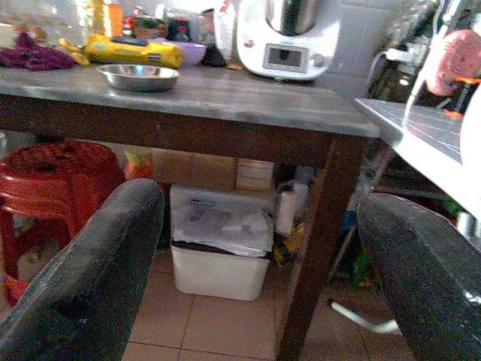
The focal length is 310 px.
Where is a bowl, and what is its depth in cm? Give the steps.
Location: (125, 77)
Edges: (106, 78), (176, 78)
Size in the image = 176 - 106 = 70 px
Actual size ~ 12.6 cm
Depth = focal length * actual size / size in the image = 310 * 12.6 / 70 = 55.8 cm
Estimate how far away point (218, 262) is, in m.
0.952
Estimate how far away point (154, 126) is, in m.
0.547
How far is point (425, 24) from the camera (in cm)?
86.3
